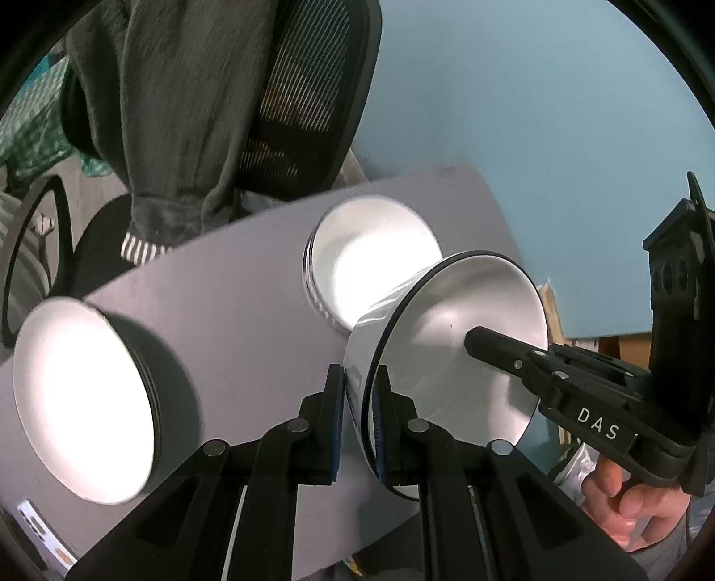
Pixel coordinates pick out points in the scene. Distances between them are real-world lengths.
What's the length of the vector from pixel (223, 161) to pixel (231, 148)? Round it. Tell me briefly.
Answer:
Just about 3 centimeters.
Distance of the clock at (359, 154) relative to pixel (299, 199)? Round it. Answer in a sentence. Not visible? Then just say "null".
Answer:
null
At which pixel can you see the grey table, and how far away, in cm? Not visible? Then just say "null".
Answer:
(250, 304), 22 centimeters
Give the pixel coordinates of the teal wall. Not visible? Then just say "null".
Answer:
(536, 112)
